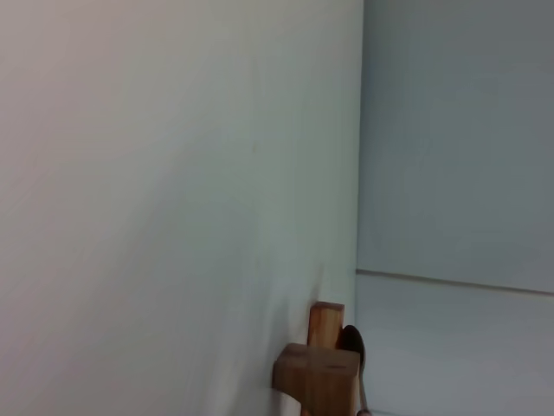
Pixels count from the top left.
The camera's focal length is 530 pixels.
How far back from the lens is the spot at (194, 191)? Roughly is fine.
about 11 centimetres
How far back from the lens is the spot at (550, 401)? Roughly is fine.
about 77 centimetres
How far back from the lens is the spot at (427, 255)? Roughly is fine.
about 61 centimetres
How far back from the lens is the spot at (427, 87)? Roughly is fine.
about 47 centimetres
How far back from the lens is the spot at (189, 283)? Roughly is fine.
about 11 centimetres
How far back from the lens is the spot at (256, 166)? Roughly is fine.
about 15 centimetres
